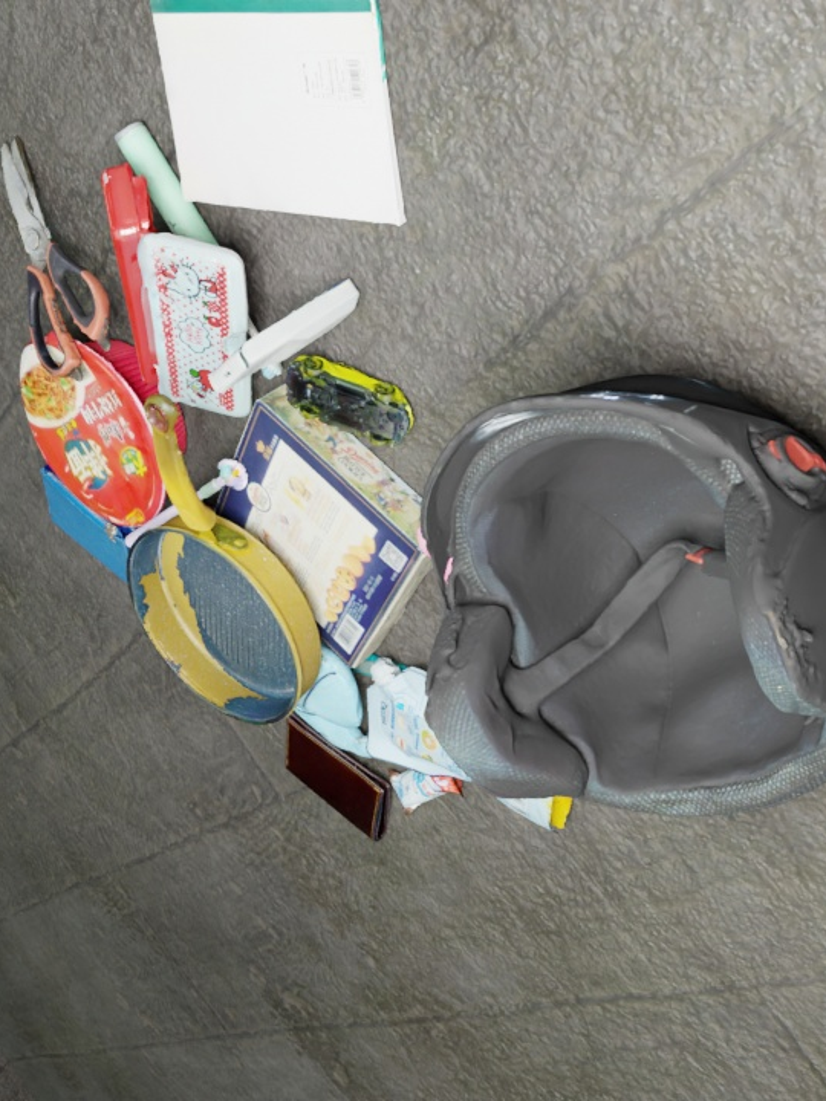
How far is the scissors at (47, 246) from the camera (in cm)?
119.7
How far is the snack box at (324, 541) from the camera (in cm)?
114.4
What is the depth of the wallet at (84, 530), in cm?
142.2
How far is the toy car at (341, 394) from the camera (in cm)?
104.9
